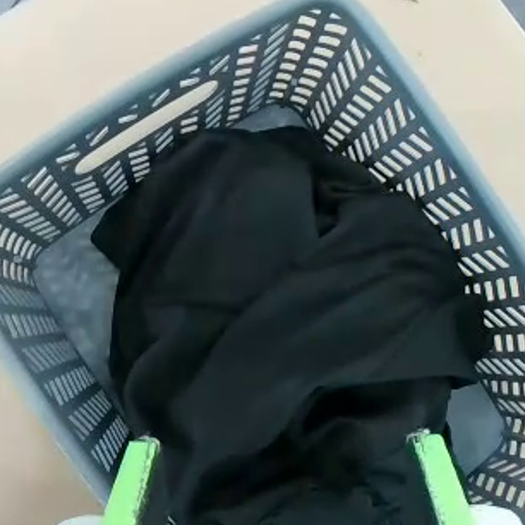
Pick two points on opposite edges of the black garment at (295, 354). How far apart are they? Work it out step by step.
Real span ≈ 20.1 cm
Edges: (113, 377), (484, 331)
Span in pixels = √((484 - 113)² + (377 - 331)²) = 374 px
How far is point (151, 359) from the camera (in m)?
0.274
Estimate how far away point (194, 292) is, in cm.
30.3
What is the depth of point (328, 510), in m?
0.235
